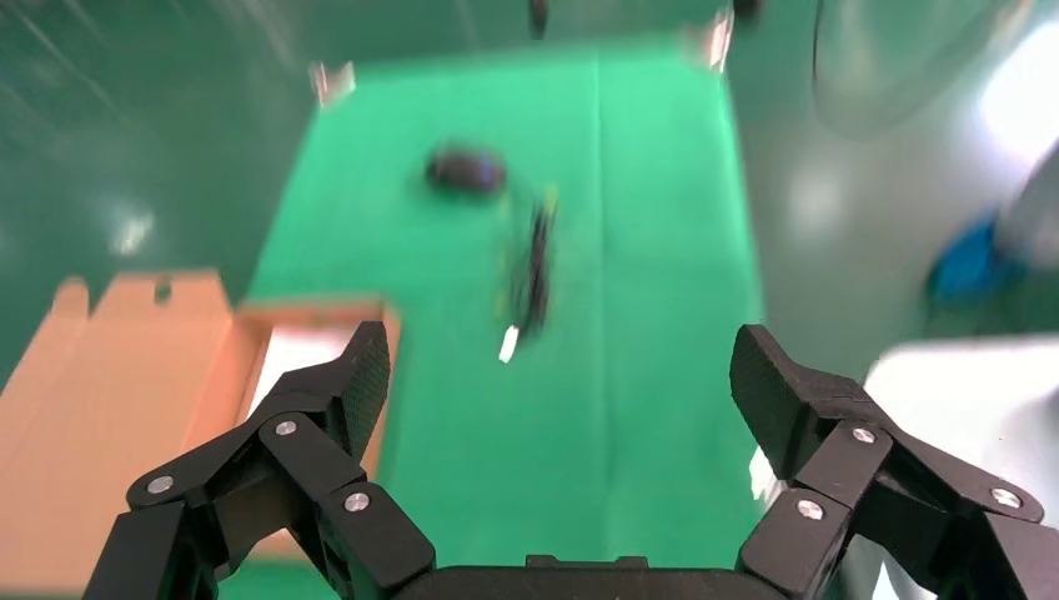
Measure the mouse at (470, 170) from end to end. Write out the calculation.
Actual size ≈ 9.5 cm
Edges: (428, 164), (506, 176)
Size in the image = √((506 - 428)² + (176 - 164)²) = 79 px
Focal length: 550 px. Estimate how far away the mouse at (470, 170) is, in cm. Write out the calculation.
Distance = focal length · actual size / size in the image = 550 · 9.5 / 79 = 66.1 cm
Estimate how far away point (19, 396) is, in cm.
57.1
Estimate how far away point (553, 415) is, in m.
0.516
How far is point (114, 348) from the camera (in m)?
0.589
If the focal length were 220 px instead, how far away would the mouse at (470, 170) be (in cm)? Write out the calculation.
Distance = focal length · actual size / size in the image = 220 · 9.5 / 79 = 26.5 cm
